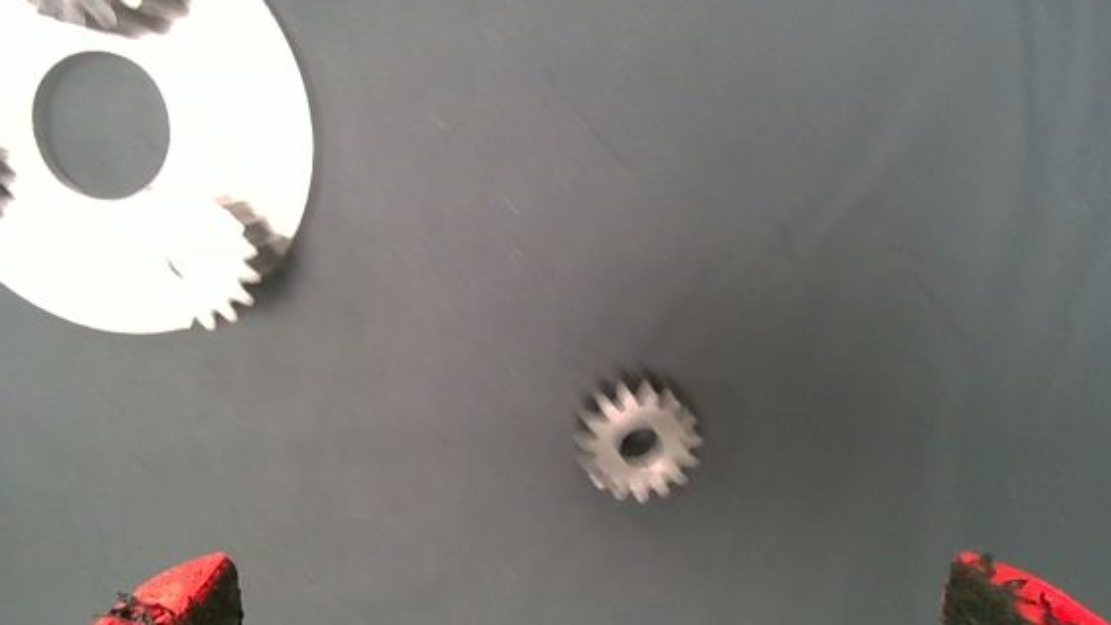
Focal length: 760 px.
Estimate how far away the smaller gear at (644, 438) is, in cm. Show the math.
Actual size ≈ 4.1 cm
Opposite edges: (580, 455), (697, 425)
Size in the image = sqrt((697 - 580)^2 + (455 - 425)^2) = 121 px
Distance from the camera = focal length * actual size / size in the image = 760 * 4.1 / 121 = 25.8 cm
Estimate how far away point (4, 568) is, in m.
0.30
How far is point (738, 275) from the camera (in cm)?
26.5
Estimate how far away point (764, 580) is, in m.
0.30
